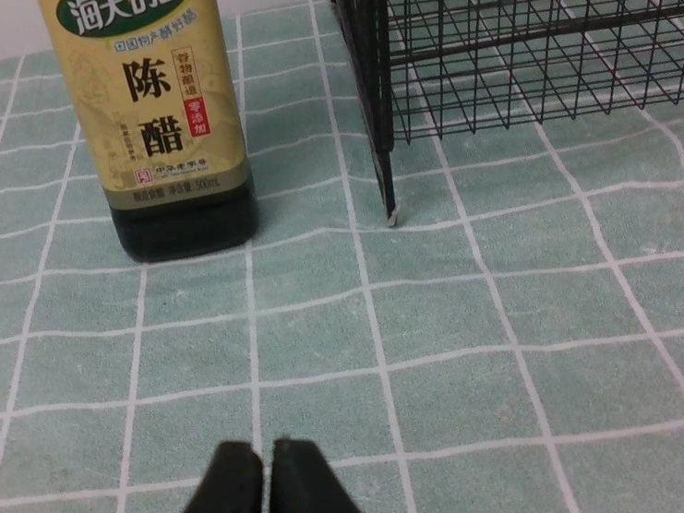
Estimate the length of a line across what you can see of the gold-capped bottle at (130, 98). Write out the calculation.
Actual span ≈ 6.7 cm
Edges: (75, 110), (231, 79)
Span in the image = sqrt((231 - 75)^2 + (110 - 79)^2) = 159 px
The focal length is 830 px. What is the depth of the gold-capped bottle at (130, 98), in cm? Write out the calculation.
Distance = focal length * actual span / span in the image = 830 * 6.7 / 159 = 35.0 cm
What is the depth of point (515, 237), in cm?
38.6
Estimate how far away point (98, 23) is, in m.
0.324
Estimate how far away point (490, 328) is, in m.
0.348
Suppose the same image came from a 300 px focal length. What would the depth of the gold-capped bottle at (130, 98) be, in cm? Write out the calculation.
Distance = focal length * actual span / span in the image = 300 * 6.7 / 159 = 12.6 cm
